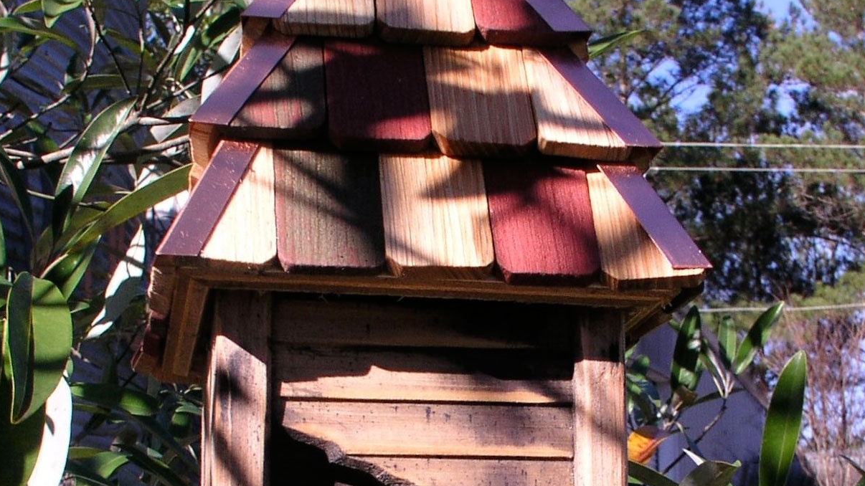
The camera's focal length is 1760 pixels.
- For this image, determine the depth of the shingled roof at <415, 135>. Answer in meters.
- 0.689 meters.
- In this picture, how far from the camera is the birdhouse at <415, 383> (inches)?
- 27.5 inches.
